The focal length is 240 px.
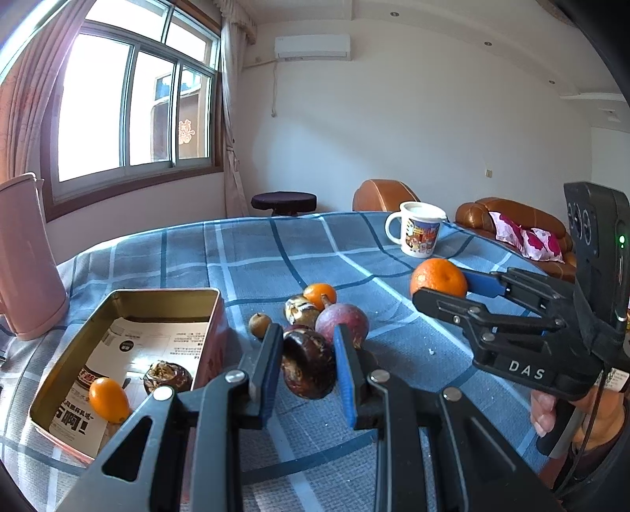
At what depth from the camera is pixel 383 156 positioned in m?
2.191

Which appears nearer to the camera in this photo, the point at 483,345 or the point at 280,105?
the point at 483,345

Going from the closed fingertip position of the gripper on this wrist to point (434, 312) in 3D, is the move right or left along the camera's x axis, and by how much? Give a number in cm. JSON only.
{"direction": "right", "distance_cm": 8.2}

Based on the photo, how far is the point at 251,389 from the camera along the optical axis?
0.072m

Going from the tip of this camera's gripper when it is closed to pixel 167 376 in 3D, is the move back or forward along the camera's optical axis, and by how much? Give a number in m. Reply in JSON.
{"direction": "forward", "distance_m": 0.020}

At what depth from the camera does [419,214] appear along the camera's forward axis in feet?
1.451

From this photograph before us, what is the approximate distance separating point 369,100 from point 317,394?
8.645 feet

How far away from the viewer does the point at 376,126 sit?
6.775 ft

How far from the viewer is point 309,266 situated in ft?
1.290

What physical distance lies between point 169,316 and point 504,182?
3324mm

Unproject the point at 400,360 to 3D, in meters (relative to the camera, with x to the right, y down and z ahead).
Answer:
(0.090, 0.089, 0.211)

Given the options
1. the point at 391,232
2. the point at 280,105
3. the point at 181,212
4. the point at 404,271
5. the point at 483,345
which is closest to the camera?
the point at 483,345

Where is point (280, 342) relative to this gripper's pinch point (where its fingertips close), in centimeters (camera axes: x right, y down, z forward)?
(-1.2, -0.2, -2.5)

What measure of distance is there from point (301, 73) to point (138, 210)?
2.066 m

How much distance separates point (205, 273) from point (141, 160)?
1.454 metres

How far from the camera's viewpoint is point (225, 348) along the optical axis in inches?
8.68

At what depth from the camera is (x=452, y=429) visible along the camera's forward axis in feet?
0.155

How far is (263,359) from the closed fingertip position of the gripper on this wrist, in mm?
47

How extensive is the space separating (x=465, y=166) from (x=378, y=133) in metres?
1.056

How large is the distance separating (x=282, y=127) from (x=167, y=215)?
4.919 ft

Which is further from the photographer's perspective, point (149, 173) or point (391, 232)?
point (149, 173)

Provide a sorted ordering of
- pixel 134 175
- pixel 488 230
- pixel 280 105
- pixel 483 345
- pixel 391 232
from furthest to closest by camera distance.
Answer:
1. pixel 280 105
2. pixel 488 230
3. pixel 134 175
4. pixel 391 232
5. pixel 483 345

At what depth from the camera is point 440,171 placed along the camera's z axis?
2.166 metres

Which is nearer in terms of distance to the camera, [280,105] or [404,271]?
[404,271]

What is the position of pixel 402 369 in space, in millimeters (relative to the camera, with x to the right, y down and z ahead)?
(89, 94, 200)

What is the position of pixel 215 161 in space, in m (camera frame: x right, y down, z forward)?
(-0.882, -1.039, 2.023)

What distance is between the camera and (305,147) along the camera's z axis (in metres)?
2.253
